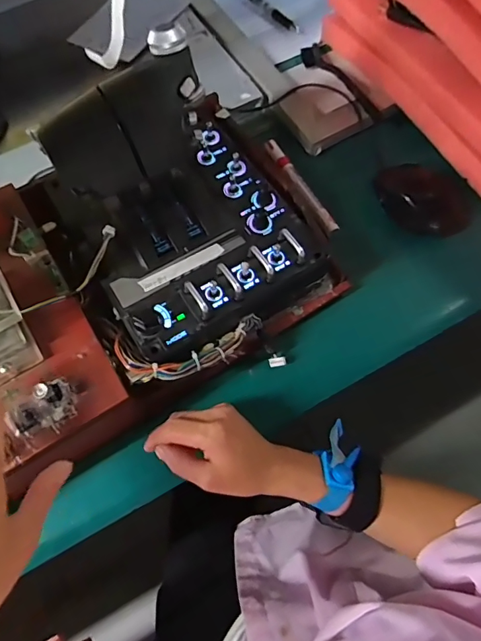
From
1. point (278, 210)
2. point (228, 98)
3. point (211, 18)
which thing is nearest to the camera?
point (278, 210)

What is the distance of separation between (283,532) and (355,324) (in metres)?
0.297

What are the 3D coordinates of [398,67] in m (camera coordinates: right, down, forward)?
(0.176, -0.283, 0.486)

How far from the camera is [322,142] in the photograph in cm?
50.2

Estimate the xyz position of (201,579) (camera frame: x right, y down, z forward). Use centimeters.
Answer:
(-5.5, 35.9, 60.5)

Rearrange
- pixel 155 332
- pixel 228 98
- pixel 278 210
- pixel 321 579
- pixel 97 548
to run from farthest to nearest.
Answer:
pixel 97 548, pixel 228 98, pixel 321 579, pixel 278 210, pixel 155 332

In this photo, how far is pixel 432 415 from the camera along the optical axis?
4.961ft

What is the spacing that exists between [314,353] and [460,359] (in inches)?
38.12

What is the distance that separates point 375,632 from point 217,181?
1.237 ft

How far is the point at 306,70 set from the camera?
0.561m

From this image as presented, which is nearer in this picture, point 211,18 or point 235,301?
point 235,301

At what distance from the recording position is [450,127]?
1.518 ft

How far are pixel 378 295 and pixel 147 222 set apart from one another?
326 millimetres

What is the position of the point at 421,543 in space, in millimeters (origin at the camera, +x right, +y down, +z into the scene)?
(148, 182, 356)

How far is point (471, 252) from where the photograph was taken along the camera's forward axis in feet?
1.566

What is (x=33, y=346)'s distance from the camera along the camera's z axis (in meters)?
0.342

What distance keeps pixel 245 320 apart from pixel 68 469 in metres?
0.178

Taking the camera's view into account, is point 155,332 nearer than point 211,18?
Yes

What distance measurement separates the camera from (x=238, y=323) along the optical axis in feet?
1.237

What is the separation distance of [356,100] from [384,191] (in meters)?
0.127

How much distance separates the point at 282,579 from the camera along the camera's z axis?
506 millimetres

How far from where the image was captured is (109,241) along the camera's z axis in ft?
1.282

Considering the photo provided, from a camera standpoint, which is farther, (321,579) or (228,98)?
(228,98)
